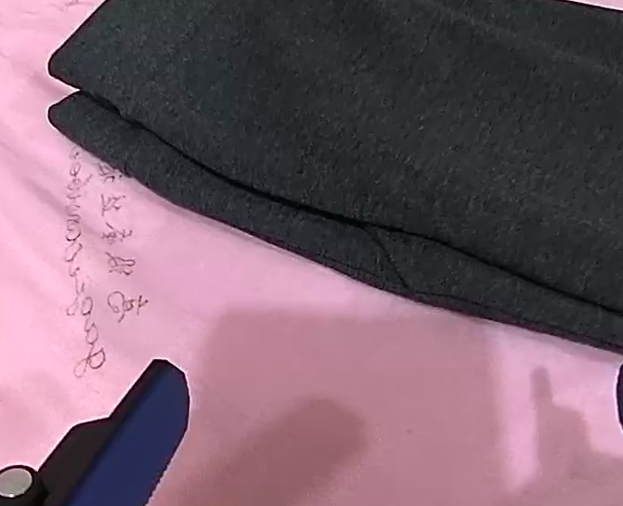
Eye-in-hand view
Operator: The surface at column 542, row 164 is how far from the camera? Roughly is fine.
Robot: Roughly 20 cm.
Operator: From the camera's point of view, how much farther is the surface at column 229, row 91 than the surface at column 405, row 442? Roughly is fine.
Robot: Roughly 5 cm.
Operator: Can you tell how far the surface at column 134, row 435 is from the camera? Roughly is fine.
Robot: Roughly 10 cm.
Operator: distance from camera to the surface at column 235, row 224? Roughly is fine.
Robot: Roughly 21 cm.
Operator: Is it the surface at column 179, row 19 or the surface at column 5, row 386 that's closer to the camera?
Robot: The surface at column 5, row 386.
